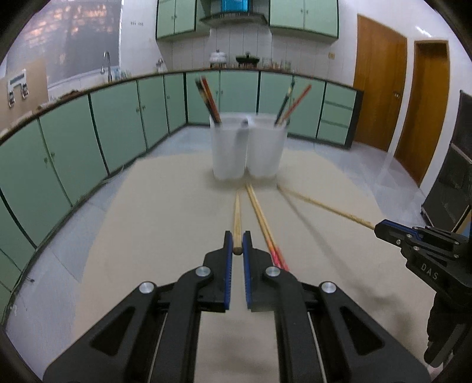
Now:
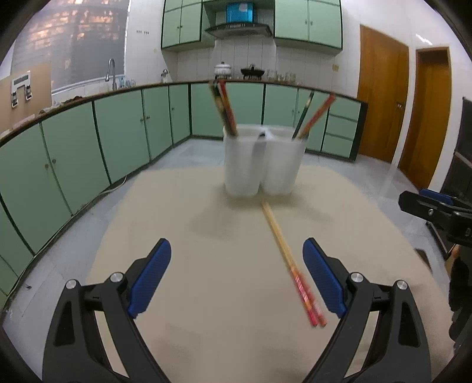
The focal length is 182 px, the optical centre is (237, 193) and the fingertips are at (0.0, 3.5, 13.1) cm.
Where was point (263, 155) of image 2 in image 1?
[246, 141]
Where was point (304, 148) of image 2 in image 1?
[285, 135]
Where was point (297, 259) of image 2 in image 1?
[275, 236]
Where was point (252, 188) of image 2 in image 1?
[237, 172]
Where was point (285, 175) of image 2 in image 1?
[268, 159]
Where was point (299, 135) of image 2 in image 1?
[280, 122]
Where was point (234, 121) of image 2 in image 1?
[217, 111]
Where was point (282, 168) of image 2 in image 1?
[265, 153]
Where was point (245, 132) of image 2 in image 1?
[229, 121]
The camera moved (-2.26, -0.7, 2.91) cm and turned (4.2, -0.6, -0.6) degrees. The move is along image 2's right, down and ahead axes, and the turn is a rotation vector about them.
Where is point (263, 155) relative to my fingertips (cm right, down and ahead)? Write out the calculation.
Same point in image 1: (246, 141)
Lens distortion: small
With the camera's turn undone = (246, 141) rotated by (-4.2, 0.6, 0.6) degrees = (248, 155)
Disparity in x = 248 - 263 = -15 px
Pixels from centre = 248 - 237 = 11 px
Depth = (focal length * move right - pixels from centre * move ahead) / disparity = (182 * (-2.26) - 11 * 2.91) / (-15) = (-411.32 - 32.01) / (-15) = -443.33 / (-15) = 29.6 cm
Right of the camera ~ 4.4 cm
Down from the camera ~ -6.3 cm
From the fingertips = (right, down, depth) - fingertips = (4.4, -6.3, 29.6) - (0.0, 3.5, 13.1) = (4.4, -9.8, 16.5) cm
Would closing now pinch that exact spot? no
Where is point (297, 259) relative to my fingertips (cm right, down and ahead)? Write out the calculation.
Same point in image 1: (275, 236)
Lens distortion: too large to triangulate
Depth by eye ~ 23.1 cm
Right of the camera ~ 8.4 cm
Down from the camera ~ 9.2 cm
From the fingertips = (right, down, depth) - fingertips = (8.4, 9.2, 23.1) - (0.0, 3.5, 13.1) = (8.4, 5.7, 10.0) cm
Would closing now pinch that exact spot? no
